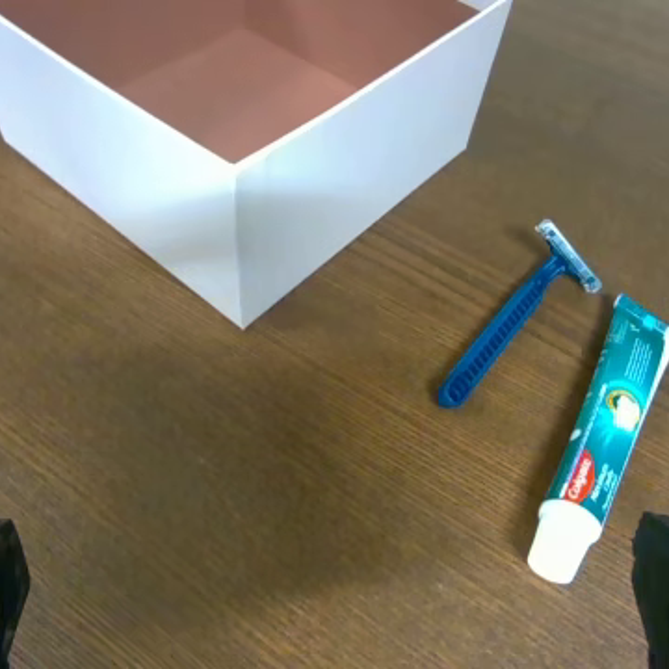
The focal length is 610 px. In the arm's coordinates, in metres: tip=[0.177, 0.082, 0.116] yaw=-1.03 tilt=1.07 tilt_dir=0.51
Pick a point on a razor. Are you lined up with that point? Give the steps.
Razor: at (565, 262)
Spot straight below the gripper: below the image
Gap right in the image ≈ 0.134 m
Gap up in the image ≈ 0.183 m
Image right, in the arm's axes = (cos(yaw), sin(yaw)) = (cos(-1.03), sin(-1.03)) = (0.515, -0.857)
Image up, in the arm's axes = (-sin(yaw), cos(yaw)) = (0.857, 0.515)
Move = gap right * image right + gap up * image up = 0.134 * (0.515, -0.857) + 0.183 * (0.857, 0.515) = (0.226, -0.021) m
Goal = tip + move = (0.177, 0.082) + (0.226, -0.021) = (0.403, 0.061) m
Distance to move = sqrt(0.226^2 + (-0.021)^2) = 0.227 m
Lined up (within 0.02 m)? 0.227 >= 0.02, so no
